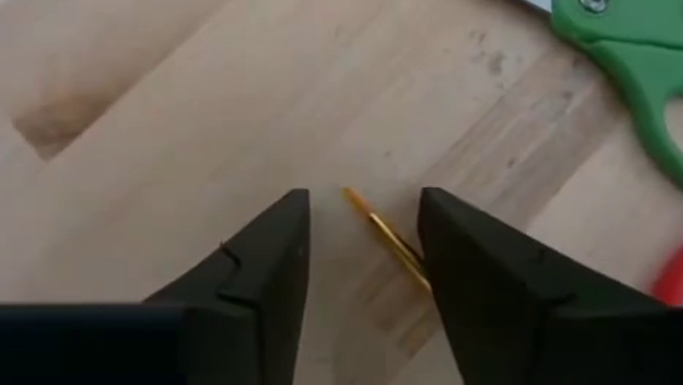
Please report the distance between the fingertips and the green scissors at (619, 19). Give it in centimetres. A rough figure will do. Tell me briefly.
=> Roughly 7 centimeters.
